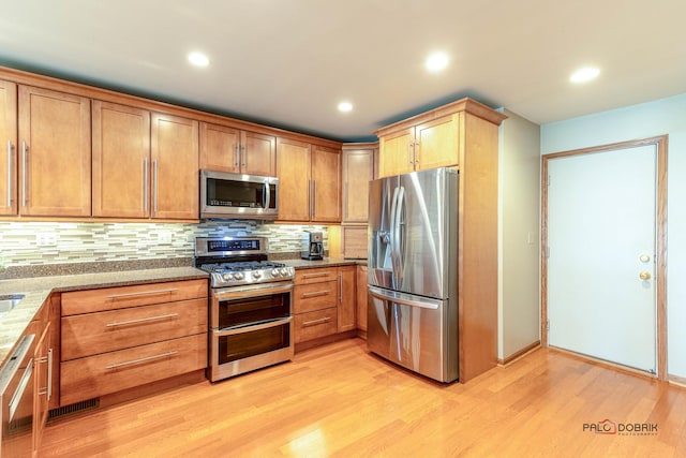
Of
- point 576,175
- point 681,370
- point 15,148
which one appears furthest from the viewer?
point 576,175

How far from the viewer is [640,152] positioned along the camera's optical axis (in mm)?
2834

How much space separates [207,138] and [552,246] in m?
3.58

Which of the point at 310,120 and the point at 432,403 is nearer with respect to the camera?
the point at 432,403

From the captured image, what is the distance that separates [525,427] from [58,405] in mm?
2964

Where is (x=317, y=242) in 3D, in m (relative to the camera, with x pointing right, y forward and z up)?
(-0.29, 3.77, -0.16)

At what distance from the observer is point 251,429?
2.03 m

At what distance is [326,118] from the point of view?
10.9ft

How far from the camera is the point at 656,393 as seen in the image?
2.49 meters

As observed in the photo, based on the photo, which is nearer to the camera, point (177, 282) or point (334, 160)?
point (177, 282)

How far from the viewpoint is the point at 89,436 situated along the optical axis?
76.8 inches

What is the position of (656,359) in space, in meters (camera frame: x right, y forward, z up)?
(2.64, 2.73, -1.10)

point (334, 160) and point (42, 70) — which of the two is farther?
point (334, 160)

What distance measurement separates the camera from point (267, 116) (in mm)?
3268

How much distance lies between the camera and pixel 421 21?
174 cm

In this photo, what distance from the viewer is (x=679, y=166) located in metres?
2.63

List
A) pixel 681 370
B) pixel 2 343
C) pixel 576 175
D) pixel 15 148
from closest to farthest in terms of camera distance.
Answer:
pixel 2 343
pixel 15 148
pixel 681 370
pixel 576 175

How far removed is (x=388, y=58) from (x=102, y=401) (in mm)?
3046

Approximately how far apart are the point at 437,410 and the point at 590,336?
76.7 inches

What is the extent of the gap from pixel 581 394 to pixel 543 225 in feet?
5.34

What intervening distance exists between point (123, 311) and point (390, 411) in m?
1.98

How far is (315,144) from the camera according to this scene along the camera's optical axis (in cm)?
369

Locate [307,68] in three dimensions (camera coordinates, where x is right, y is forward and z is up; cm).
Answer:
(-25, 229, 114)
